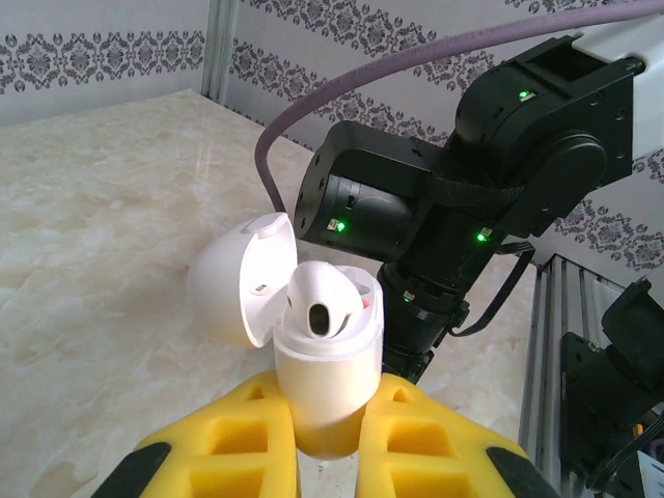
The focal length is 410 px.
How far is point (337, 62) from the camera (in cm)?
71.8
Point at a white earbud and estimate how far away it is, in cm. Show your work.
Position in the image: (324, 298)
Endpoints: (294, 273), (345, 324)
Size in pixels = sqrt((345 - 294)**2 + (324 - 273)**2) = 72 px
Real size ~ 1.3 cm
Distance = focal length * real size / size in pixels = 410 * 1.3 / 72 = 7.4 cm
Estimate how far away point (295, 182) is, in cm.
63.0
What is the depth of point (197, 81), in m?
0.82
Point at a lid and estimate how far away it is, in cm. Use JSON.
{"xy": [241, 274], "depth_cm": 7.1}
